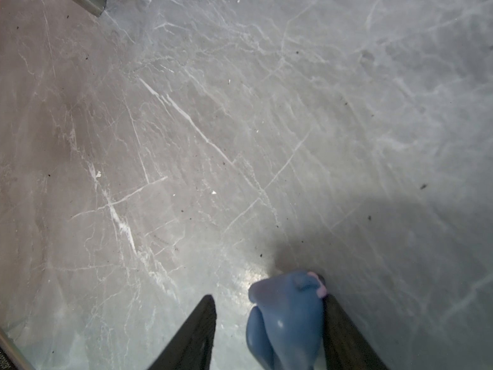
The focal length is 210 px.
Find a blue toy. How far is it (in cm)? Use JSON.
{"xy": [284, 333], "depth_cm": 8.1}
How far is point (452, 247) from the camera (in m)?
0.09
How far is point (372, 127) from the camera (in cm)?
10.3
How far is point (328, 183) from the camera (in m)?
0.11
